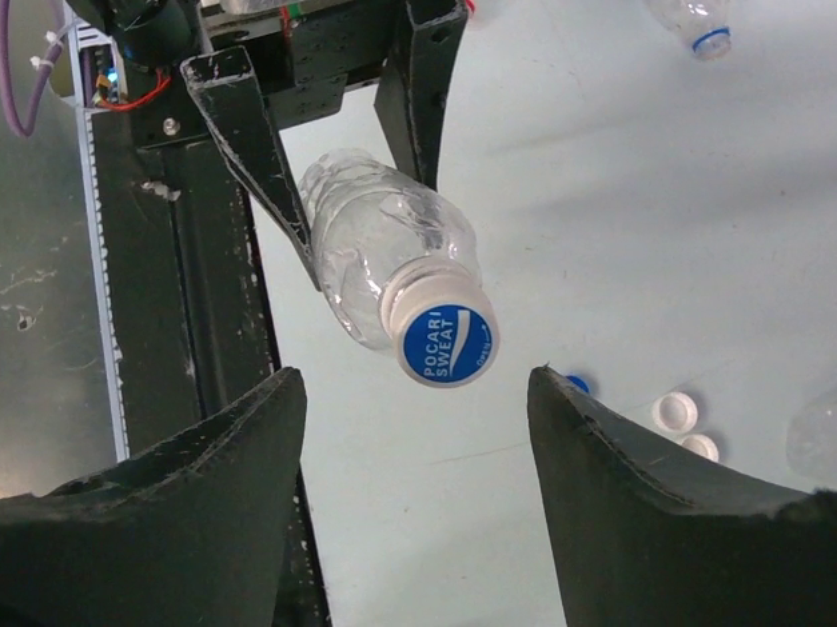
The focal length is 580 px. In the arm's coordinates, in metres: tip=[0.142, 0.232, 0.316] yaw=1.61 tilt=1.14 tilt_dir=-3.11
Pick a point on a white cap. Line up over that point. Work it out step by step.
White cap: at (438, 316)
Where the gripper would land: (414, 381)
Offset right in the picture ≈ 0.007 m
Offset up in the picture ≈ 0.016 m
Picture right, in the arm's axes = (cos(yaw), sin(yaw)) = (cos(1.61), sin(1.61)) = (-0.039, 0.999)
Picture up, in the arm's axes = (-sin(yaw), cos(yaw)) = (-0.999, -0.039)
Move = offset right · picture right + offset up · picture up = 0.007 · (-0.039, 0.999) + 0.016 · (-0.999, -0.039) = (-0.016, 0.006) m
Target = tip + move = (0.142, 0.232) + (-0.016, 0.006) = (0.126, 0.238) m
Length of the move = √((-0.016)² + 0.006²) = 0.017 m
Already lined up (within 0.02 m)? 0.017 < 0.02, so yes
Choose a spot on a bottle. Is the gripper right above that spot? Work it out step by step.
Bottle: at (390, 232)
Where the gripper would land: (414, 381)
Offset right in the picture ≈ -0.008 m
Offset up in the picture ≈ 0.054 m
Picture right, in the arm's axes = (cos(yaw), sin(yaw)) = (cos(1.61), sin(1.61)) = (-0.039, 0.999)
Picture up, in the arm's axes = (-sin(yaw), cos(yaw)) = (-0.999, -0.039)
Move = offset right · picture right + offset up · picture up = -0.008 · (-0.039, 0.999) + 0.054 · (-0.999, -0.039) = (-0.054, -0.010) m
Target = tip + move = (0.142, 0.232) + (-0.054, -0.010) = (0.088, 0.222) m
Length of the move = √((-0.054)² + (-0.010)²) = 0.055 m
Lined up (within 0.02 m)? 0.055 ≥ 0.02, so no
